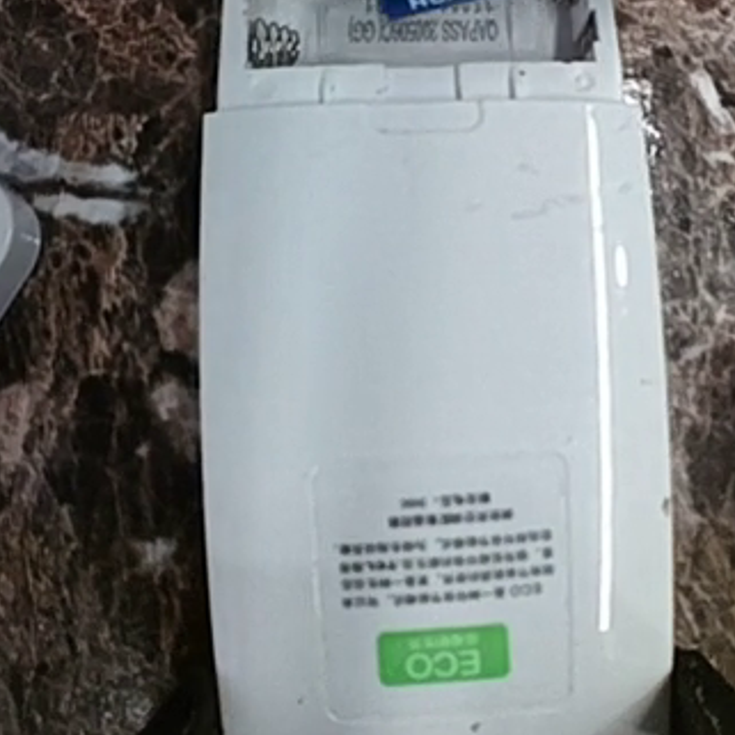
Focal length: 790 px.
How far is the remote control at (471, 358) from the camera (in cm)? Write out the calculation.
True size ≈ 5.4 cm
Opposite edges: (200, 358), (665, 358)
Size in pixels = 665 − 200 = 465 px
Distance from the camera = focal length × true size / size in pixels = 790 × 5.4 / 465 = 9.2 cm
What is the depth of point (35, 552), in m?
0.097
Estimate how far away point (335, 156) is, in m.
0.091
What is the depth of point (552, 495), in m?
0.085
